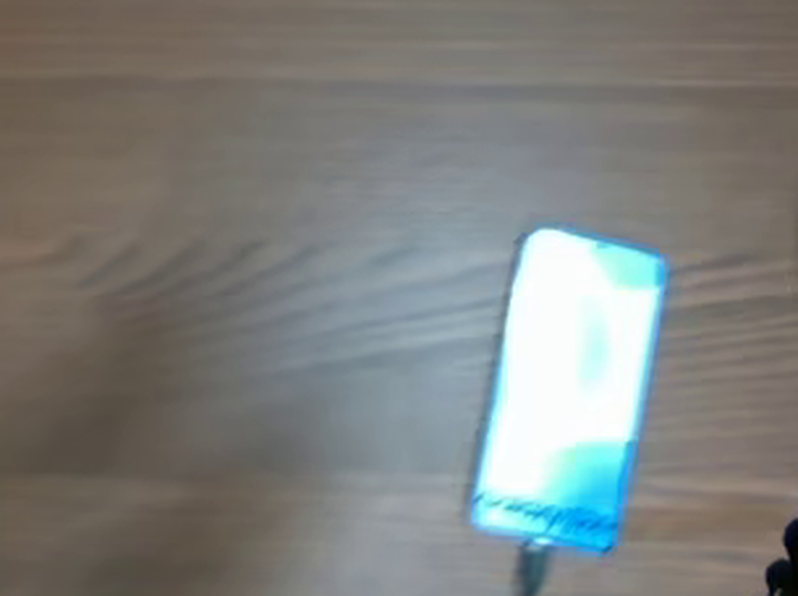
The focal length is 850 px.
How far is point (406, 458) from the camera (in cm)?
43.4
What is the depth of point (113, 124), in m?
0.452
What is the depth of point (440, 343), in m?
0.444
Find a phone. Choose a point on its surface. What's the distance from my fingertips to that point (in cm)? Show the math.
Where the fingertips would meet: pixel (318, 566), depth ≈ 9.5 cm
Phone: pixel (589, 281), depth ≈ 44.4 cm
Ahead = object depth - fingertip depth = 44.4 - 9.5 = 34.9 cm
Right of the fingertips ≈ 13.8 cm
Down from the fingertips ≈ -2.6 cm
Distance = √(ahead² + right² + down²) = √(34.9² + 13.8² + (-2.6)²) = 37.6 cm
